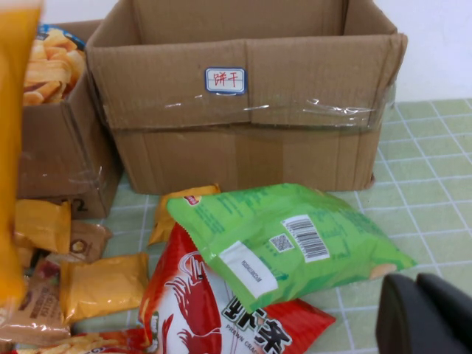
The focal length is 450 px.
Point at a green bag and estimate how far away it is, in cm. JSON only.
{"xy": [282, 243], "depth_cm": 32.7}
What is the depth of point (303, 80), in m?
0.400
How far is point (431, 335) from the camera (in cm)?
8.6
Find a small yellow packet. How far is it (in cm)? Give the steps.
Location: (105, 287)
Endpoints: (101, 259), (108, 314)
Size in the image = sqrt((108 - 101)^2 + (314 - 259)^2) = 55 px
Real size ≈ 5.4 cm
Distance = focal length * real size / size in the image = 450 * 5.4 / 55 = 44.2 cm
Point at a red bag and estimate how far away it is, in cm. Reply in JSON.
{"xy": [190, 313], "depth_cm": 31.6}
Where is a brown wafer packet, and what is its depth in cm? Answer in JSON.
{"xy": [89, 237], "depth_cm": 46.4}
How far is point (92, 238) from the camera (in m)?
0.464
